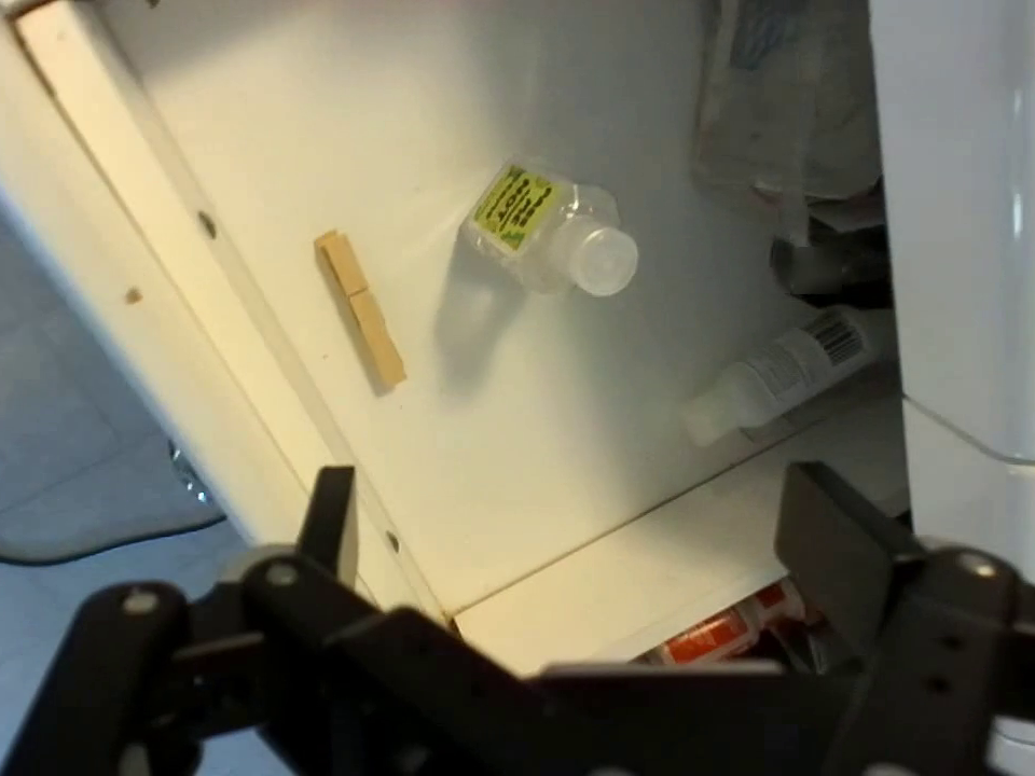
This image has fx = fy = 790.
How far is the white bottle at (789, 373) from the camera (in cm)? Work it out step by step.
Actual size ≈ 3.5 cm
Edges: (771, 342), (805, 401)
Size in pixels = √((805 − 771)² + (401 − 342)²) = 68 px
Distance from the camera = focal length × actual size ÷ size in pixels = 790 × 3.5 ÷ 68 = 40.7 cm
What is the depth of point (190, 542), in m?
1.231
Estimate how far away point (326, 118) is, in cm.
31.0
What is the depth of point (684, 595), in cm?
40.4
